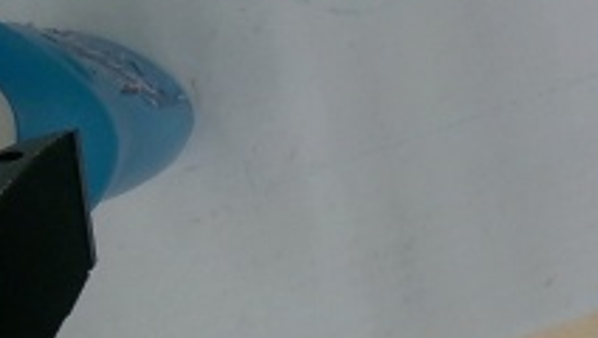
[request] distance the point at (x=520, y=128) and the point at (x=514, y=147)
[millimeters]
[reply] 11 millimeters
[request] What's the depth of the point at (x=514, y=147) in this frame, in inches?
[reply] 13.0 inches
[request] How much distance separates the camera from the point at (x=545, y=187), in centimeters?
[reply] 33.5 centimeters
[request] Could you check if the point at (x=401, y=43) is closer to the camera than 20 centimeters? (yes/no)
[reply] No
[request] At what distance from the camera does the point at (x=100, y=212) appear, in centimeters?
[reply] 32.3 centimeters
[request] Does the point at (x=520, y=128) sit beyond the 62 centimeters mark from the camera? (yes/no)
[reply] No
